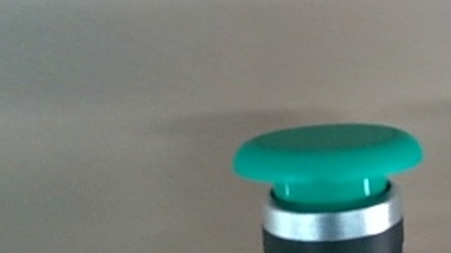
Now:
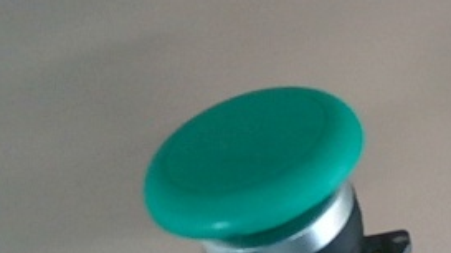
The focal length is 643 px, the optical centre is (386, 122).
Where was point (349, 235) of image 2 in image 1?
on the gripper
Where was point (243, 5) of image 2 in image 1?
out of view
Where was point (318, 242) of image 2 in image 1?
moved
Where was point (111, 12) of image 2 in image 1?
out of view
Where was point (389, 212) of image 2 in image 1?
out of view
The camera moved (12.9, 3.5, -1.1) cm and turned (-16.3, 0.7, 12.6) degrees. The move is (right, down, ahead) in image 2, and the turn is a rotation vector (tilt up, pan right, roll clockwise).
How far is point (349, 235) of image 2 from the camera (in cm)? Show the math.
In image 1: it moves with the camera, so can't triangulate
Estimated depth ≈ 11.8 cm
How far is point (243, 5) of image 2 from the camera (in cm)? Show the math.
In image 1: out of view, so can't triangulate
Estimated depth ≈ 23.7 cm
